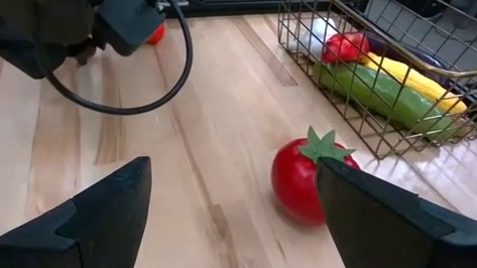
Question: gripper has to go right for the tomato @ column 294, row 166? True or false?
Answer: true

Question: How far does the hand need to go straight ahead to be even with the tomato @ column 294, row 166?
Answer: roughly 0.119 m

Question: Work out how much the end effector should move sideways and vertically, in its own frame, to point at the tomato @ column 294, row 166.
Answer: right: 0.052 m; down: 0.063 m

